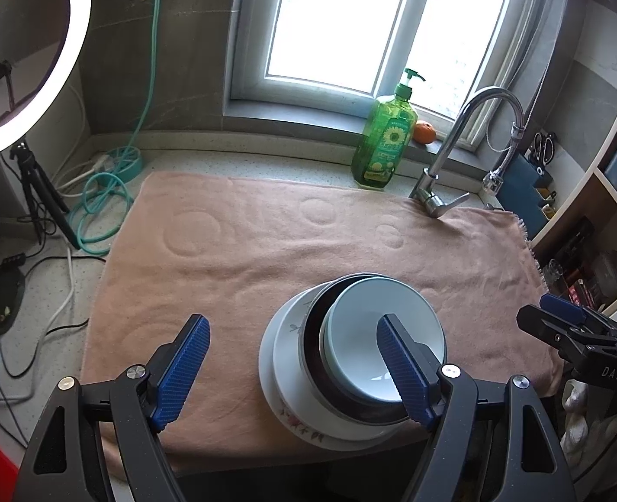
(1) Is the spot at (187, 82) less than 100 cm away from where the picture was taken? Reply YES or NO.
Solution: YES.
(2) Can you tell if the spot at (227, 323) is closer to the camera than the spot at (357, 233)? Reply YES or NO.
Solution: YES.
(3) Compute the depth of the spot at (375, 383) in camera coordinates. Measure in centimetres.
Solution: 17.6 cm, roughly.
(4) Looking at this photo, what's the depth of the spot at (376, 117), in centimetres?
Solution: About 47.9 cm from the camera.
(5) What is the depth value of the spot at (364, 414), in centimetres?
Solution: I'd say 17.7 cm.
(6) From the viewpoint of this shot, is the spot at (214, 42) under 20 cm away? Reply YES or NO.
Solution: NO.
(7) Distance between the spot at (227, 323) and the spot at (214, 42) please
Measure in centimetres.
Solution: 49.7 cm or so.
